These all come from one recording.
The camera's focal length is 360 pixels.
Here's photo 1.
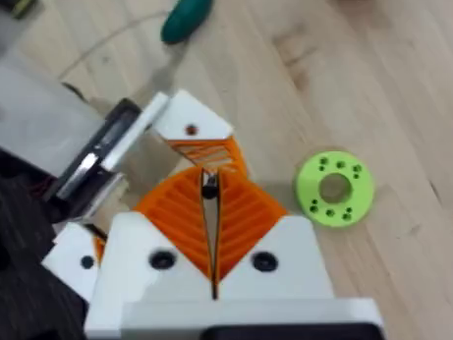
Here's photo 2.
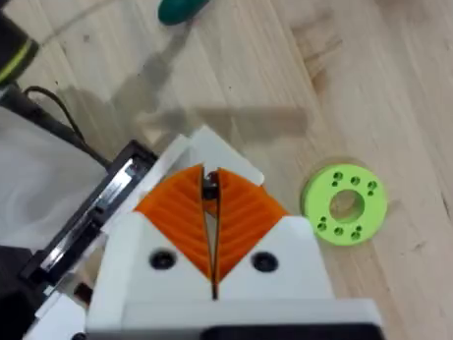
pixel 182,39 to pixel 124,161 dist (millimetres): 216
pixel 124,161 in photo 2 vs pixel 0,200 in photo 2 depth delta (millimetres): 51
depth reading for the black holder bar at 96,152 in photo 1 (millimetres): 255
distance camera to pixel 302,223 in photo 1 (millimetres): 162
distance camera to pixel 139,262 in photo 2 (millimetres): 137
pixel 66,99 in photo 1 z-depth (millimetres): 234
